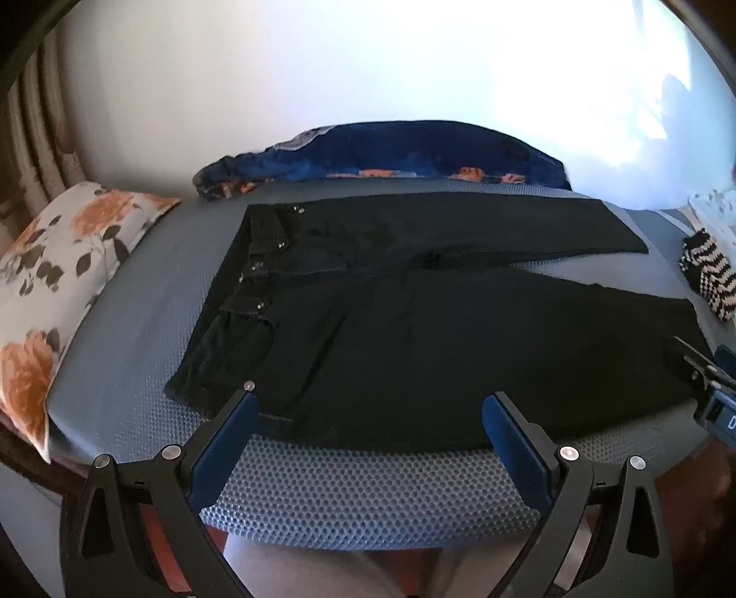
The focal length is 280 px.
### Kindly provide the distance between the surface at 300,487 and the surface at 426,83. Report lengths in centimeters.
68.9 cm

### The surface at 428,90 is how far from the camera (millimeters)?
454 mm

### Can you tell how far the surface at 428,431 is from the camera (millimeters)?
211 mm

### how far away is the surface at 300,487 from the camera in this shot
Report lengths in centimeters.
18.7 cm

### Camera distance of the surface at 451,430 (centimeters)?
21.0 cm

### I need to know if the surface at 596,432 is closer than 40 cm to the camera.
yep

